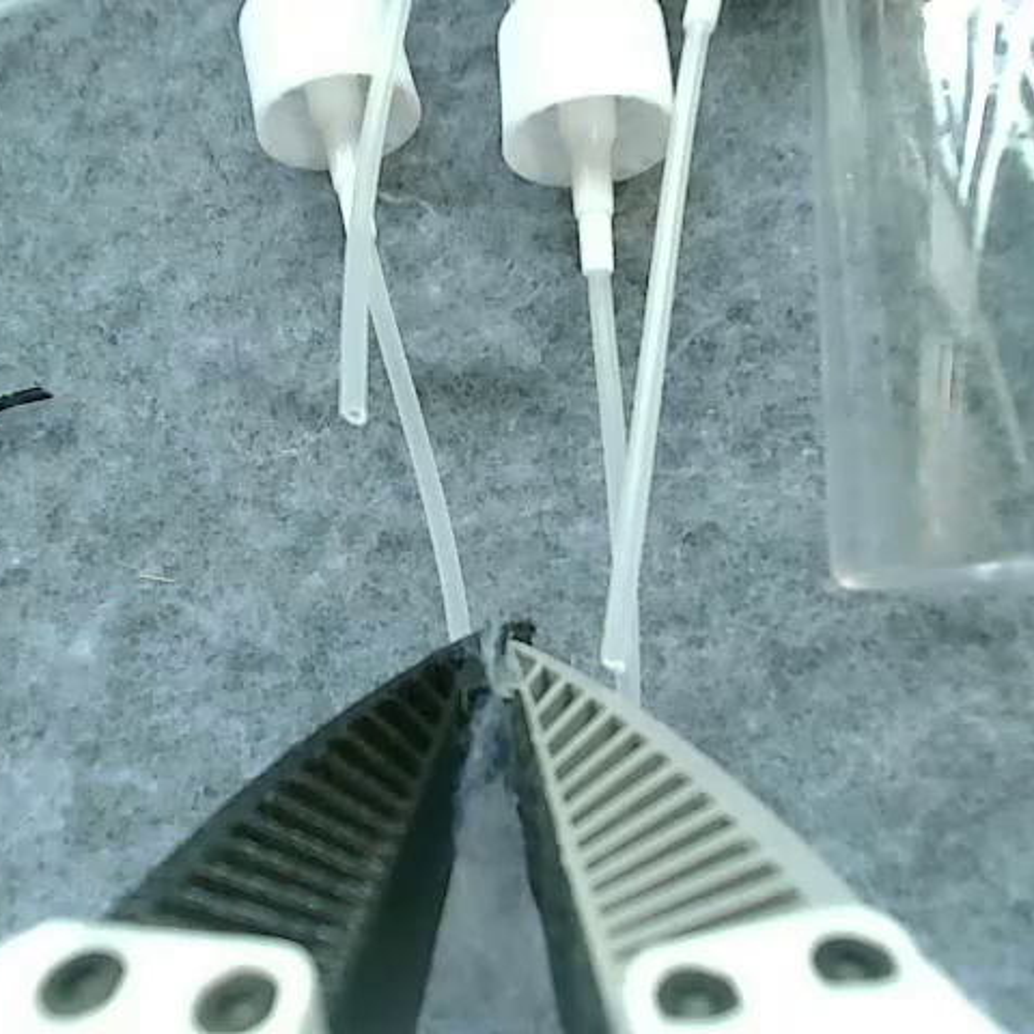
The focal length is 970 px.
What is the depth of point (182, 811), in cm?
14.9
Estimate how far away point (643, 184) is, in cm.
13.5
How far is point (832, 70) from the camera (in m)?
0.13
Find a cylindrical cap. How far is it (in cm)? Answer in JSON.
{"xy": [565, 48], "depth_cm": 12.1}
